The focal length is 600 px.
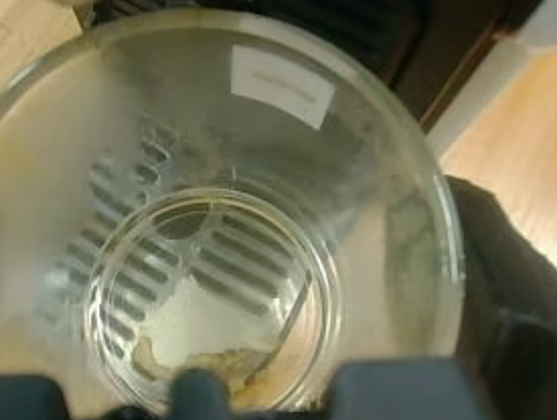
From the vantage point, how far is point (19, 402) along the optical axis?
2.08 inches

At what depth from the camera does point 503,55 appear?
4.33 inches

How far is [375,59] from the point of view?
0.329 feet

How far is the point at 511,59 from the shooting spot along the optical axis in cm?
11.2

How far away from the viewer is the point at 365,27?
3.73 inches

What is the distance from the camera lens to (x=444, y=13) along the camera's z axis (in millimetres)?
86

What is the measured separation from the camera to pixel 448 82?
101mm
